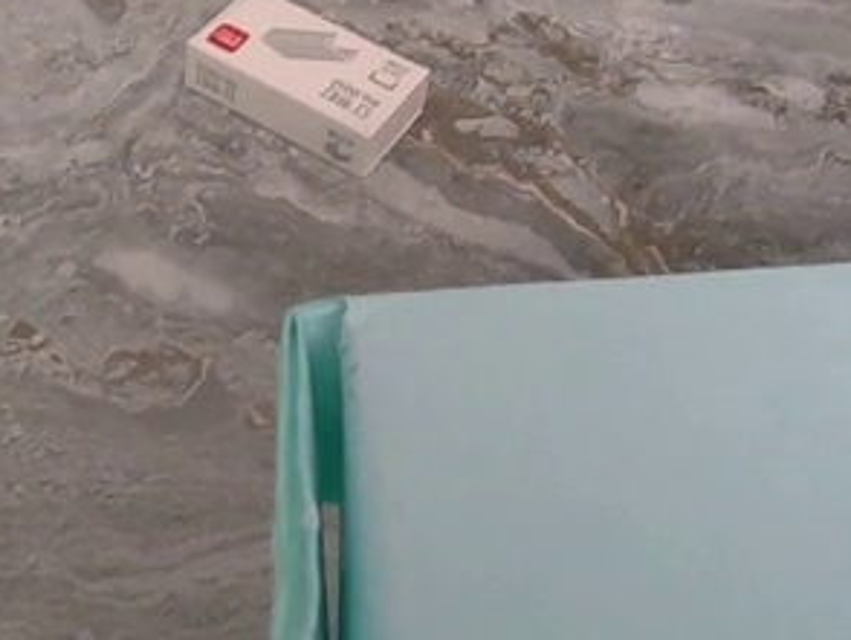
**Question:** For the card panel and the tag, which is farther from the camera? Answer in a sentence.
**Answer:** The tag is the more distant one.

